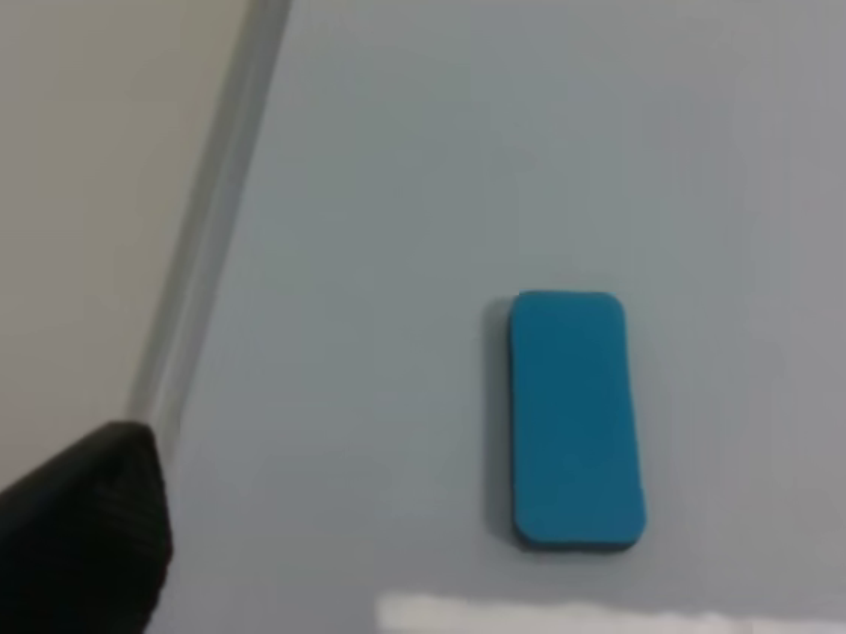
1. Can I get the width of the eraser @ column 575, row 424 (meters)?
0.047
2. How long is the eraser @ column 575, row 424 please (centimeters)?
10.2
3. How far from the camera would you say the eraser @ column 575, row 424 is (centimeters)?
34.2
